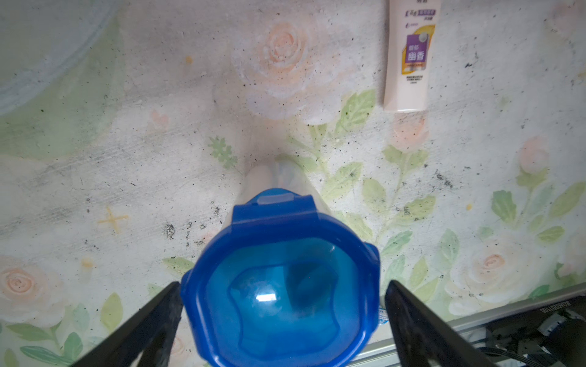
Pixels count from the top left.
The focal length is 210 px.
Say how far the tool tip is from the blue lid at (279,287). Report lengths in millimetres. 14
